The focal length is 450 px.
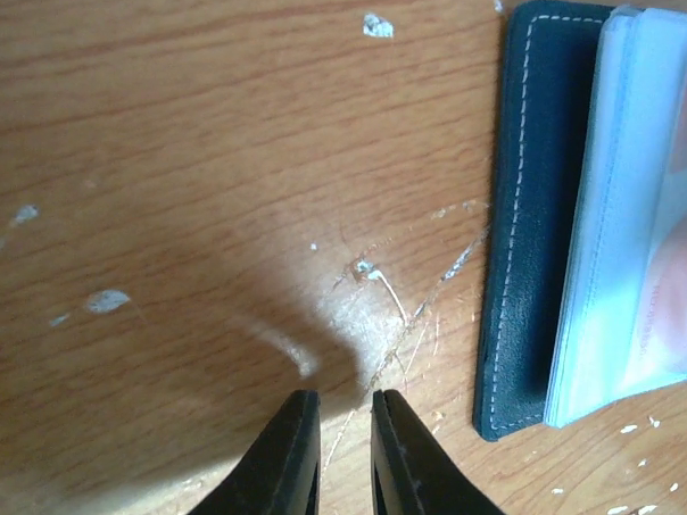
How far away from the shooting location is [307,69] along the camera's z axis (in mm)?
78

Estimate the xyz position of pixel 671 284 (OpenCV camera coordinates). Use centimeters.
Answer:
(8.0, 0.7, 10.9)

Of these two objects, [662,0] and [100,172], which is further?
[662,0]

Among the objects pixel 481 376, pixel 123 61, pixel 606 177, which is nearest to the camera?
pixel 123 61

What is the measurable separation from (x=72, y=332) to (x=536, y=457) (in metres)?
0.13

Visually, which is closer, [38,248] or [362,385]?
[38,248]

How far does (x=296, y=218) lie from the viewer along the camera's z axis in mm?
84

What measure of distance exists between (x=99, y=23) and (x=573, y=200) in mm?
100

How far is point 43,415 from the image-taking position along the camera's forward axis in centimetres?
7.6

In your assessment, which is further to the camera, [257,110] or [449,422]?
[449,422]

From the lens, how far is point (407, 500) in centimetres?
5.9

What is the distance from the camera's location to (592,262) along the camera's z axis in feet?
0.32

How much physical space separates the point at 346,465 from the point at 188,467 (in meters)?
0.04

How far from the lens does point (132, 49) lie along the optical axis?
0.07 meters

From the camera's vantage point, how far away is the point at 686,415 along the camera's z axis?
0.532 feet

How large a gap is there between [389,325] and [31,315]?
0.07 meters

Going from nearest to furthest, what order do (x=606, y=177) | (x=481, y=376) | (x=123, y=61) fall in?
(x=123, y=61) < (x=606, y=177) < (x=481, y=376)

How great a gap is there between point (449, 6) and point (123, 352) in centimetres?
8.9

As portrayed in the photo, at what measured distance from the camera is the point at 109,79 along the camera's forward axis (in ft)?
0.22

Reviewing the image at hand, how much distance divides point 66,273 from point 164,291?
0.01m

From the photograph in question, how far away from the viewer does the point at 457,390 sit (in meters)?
0.11

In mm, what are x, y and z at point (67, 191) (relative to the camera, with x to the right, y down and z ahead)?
(-43, -10, 68)

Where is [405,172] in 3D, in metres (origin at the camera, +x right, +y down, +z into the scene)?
(0.013, -0.017, 0.091)
